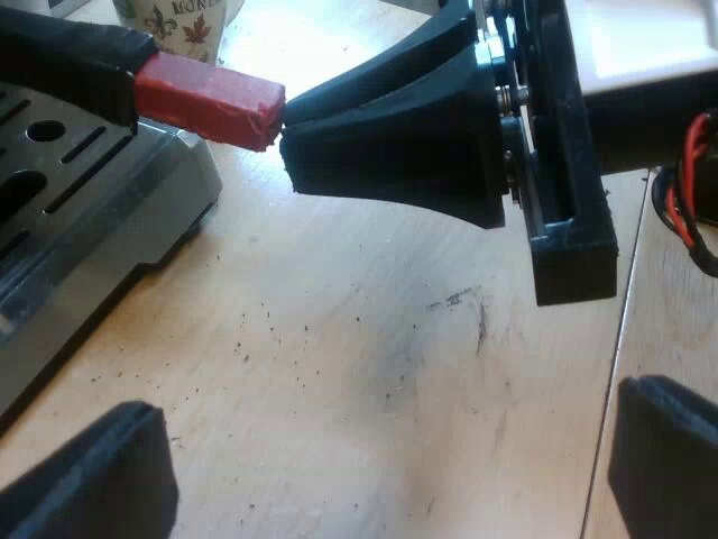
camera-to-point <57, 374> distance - 33 cm
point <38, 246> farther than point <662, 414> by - 21 cm
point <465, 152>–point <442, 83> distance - 2 cm
